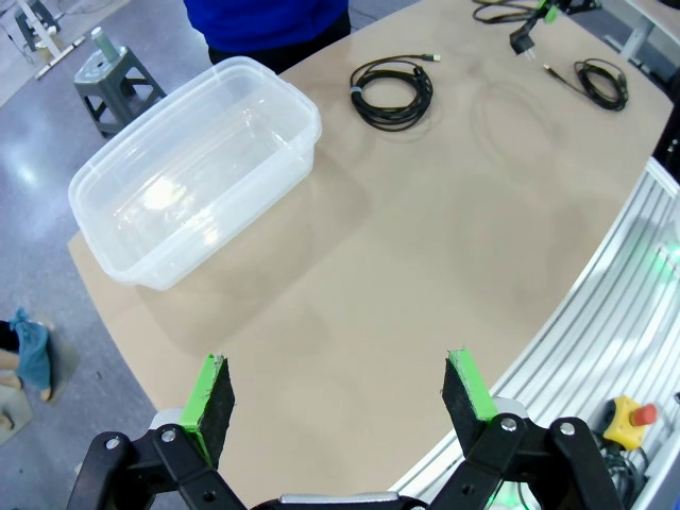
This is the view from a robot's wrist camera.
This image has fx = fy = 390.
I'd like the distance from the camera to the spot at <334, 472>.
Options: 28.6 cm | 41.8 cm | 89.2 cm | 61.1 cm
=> 41.8 cm
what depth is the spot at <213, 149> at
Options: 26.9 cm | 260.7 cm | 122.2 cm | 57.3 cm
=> 57.3 cm
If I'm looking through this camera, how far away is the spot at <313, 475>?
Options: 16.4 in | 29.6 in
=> 16.4 in
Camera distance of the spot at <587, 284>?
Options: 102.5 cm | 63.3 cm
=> 63.3 cm
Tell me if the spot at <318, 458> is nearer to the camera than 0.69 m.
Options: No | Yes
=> Yes
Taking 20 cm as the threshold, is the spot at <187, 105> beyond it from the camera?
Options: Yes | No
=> Yes
